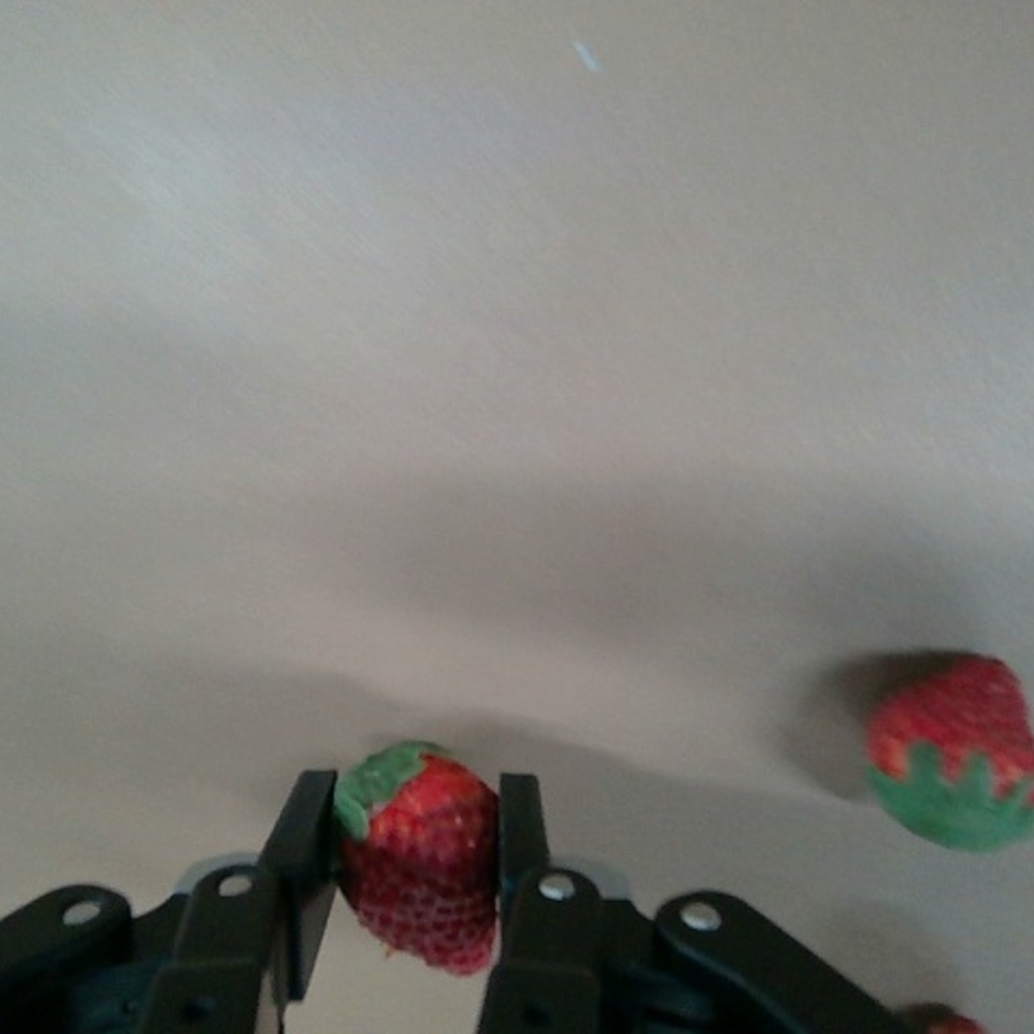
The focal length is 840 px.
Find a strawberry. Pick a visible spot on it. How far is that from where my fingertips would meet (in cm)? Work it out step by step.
Where the fingertips would meet: pixel (422, 824), depth ≈ 16.4 cm
Strawberry: pixel (416, 813), depth ≈ 14.2 cm
Forward = object depth − fingertip depth = 14.2 − 16.4 = -2.2 cm
Right of the fingertips ≈ 0.0 cm
Down from the fingertips ≈ -1.0 cm
Straight-line distance = √(forward² + right² + down²) = √((-2.2)² + 0.0² + (-1.0)²) = 2.4 cm
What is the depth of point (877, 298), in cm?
16.2
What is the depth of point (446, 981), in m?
0.20
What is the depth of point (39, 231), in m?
0.17
